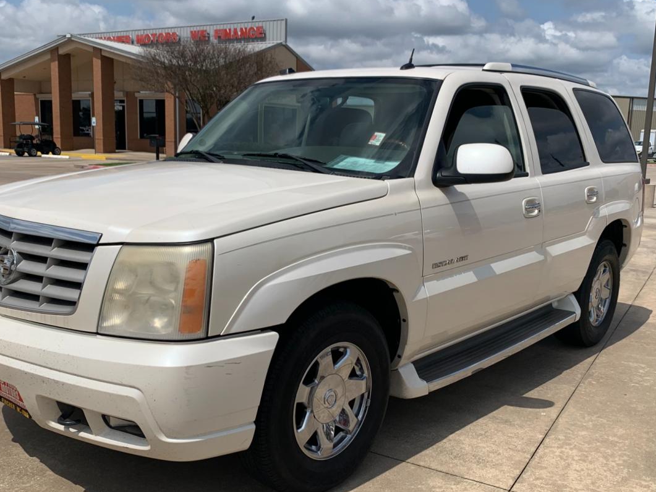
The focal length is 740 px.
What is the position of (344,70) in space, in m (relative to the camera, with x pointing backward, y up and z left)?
(-4.49, 1.06, -0.10)

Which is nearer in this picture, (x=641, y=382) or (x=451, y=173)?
(x=451, y=173)

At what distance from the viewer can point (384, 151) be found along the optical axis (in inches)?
148

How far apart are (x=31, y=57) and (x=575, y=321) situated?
4692cm

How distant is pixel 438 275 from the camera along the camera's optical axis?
3682 millimetres

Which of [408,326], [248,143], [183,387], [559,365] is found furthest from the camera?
[559,365]

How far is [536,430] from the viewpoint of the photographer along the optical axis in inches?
161

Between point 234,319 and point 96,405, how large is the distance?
591 mm

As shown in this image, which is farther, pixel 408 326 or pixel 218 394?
pixel 408 326

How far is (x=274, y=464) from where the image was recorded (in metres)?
2.96

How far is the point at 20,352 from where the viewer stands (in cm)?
284

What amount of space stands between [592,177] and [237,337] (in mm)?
3339

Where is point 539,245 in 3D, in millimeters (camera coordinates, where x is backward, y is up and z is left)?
(-4503, 5, -1283)

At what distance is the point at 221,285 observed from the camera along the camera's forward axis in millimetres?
2677

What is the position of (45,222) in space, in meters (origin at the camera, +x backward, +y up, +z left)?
(-2.94, 0.09, 1.13)

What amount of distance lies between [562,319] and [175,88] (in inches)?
1372

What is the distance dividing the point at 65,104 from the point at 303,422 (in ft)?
149

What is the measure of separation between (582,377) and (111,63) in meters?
42.2

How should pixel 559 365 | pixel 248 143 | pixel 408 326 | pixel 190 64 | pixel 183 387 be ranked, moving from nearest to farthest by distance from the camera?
pixel 183 387 → pixel 408 326 → pixel 248 143 → pixel 559 365 → pixel 190 64

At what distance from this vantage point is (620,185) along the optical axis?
5.58m

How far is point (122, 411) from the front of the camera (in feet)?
8.71

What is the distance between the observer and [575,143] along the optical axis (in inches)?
204

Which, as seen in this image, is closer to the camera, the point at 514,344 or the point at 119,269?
the point at 119,269
